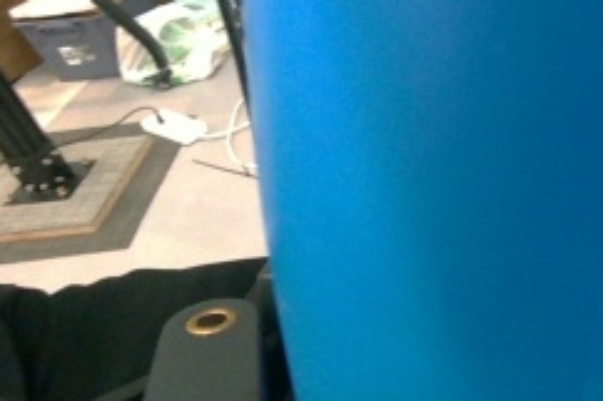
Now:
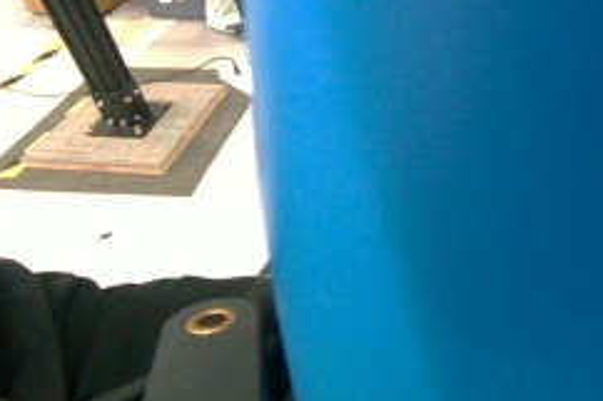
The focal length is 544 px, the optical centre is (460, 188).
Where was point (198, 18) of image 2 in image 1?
[111, 76]
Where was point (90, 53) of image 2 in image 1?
[1, 120]
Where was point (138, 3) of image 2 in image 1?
[44, 69]
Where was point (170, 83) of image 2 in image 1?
[90, 141]
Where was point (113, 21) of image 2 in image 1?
[21, 89]
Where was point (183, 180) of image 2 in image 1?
[118, 234]
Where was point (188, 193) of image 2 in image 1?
[125, 245]
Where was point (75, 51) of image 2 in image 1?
out of view
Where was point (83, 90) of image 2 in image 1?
out of view
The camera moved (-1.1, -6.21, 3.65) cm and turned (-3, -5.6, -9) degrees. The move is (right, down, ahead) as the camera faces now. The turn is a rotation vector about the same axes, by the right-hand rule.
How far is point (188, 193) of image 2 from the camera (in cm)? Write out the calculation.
Same point in image 1: (125, 245)
Lens distortion: small
With the camera's turn undone = (125, 245) rotated by (3, 5.6, 9) degrees = (192, 168)
Parallax in y = 168 − 193 = -25 px
Pixels from centre = 168 − 188 = -20 px
Depth = (focal length × move down − pixels from centre × move ahead) ÷ parallax = (544 × (-6.21) − (-20) × 3.65) ÷ (-25) = (-3378.24 − (-73)) ÷ (-25) = -3305.24 ÷ (-25) = 132.2 cm
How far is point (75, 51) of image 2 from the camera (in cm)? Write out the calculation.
Same point in image 1: out of view, so can't triangulate
Estimated depth ≈ 133.5 cm
